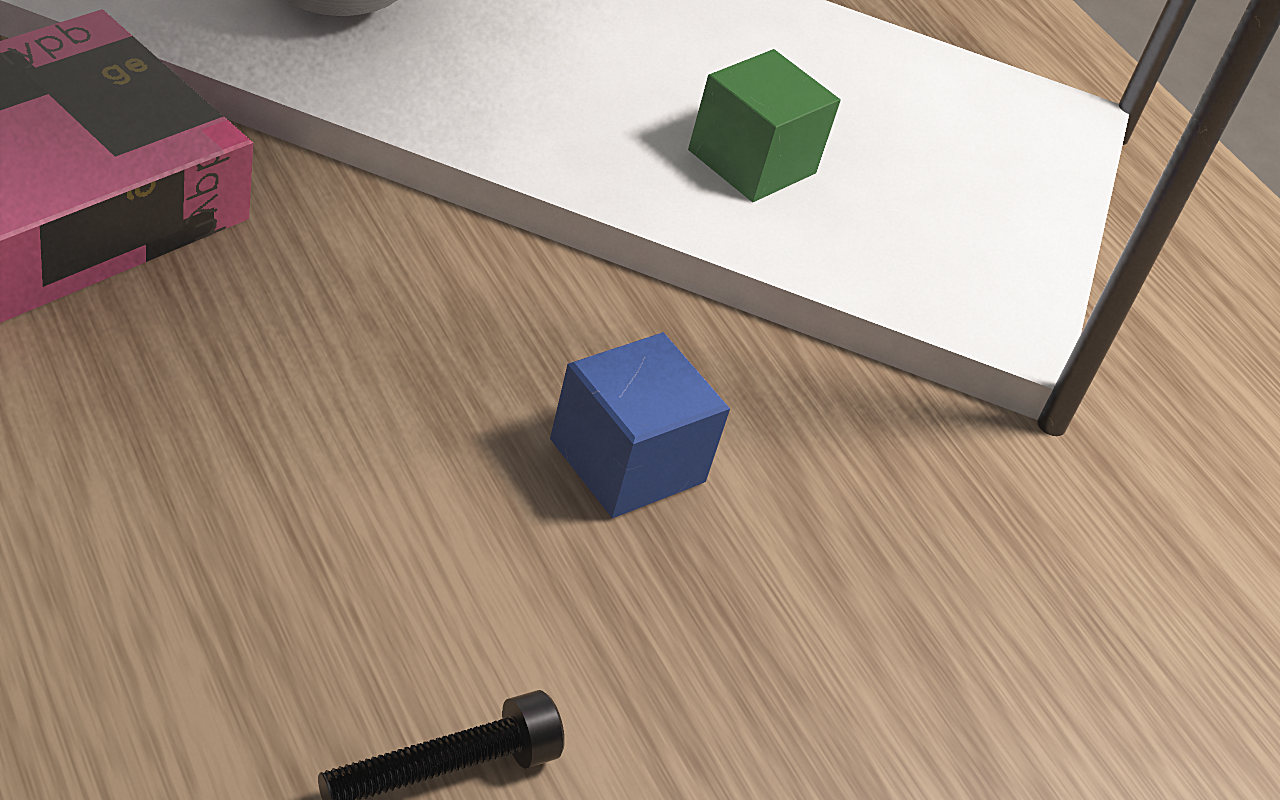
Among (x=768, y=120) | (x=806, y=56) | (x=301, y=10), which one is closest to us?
(x=768, y=120)

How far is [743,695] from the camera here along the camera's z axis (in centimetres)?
41.0

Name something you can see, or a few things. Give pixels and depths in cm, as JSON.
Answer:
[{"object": "cube", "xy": [638, 423], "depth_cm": 42.4}]

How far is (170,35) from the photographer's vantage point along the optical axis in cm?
52.1

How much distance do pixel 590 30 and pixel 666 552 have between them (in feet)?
0.663

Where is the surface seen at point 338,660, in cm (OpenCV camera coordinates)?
(-6.6, 5.7, 39.5)

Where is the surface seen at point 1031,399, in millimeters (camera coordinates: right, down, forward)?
(107, 0, 492)

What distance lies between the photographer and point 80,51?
0.482m

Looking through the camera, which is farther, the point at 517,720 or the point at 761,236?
the point at 761,236

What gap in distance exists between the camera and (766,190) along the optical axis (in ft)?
1.706

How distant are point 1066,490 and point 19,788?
27.2 cm

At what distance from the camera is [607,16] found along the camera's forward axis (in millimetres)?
573

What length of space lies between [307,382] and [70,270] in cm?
6.6

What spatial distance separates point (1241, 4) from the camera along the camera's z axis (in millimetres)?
2558

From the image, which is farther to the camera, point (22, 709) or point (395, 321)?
point (395, 321)

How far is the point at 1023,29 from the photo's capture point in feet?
2.107

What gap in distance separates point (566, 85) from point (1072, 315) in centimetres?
16.5

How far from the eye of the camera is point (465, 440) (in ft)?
1.472
